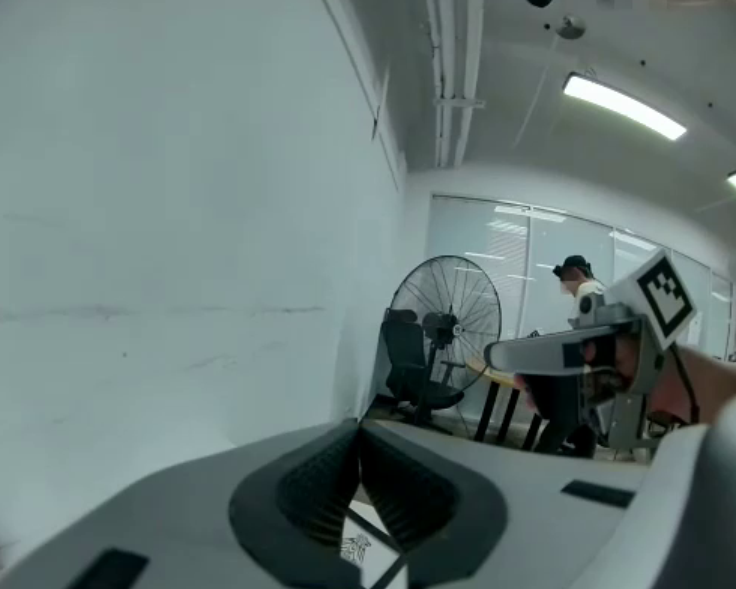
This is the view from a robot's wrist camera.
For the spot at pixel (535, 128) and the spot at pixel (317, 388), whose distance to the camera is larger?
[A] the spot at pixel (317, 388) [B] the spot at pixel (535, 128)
B
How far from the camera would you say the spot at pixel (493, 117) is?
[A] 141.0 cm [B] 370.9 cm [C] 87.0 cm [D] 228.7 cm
D
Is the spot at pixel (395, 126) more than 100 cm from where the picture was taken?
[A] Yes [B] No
A
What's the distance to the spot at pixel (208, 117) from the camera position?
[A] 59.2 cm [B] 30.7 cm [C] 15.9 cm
B
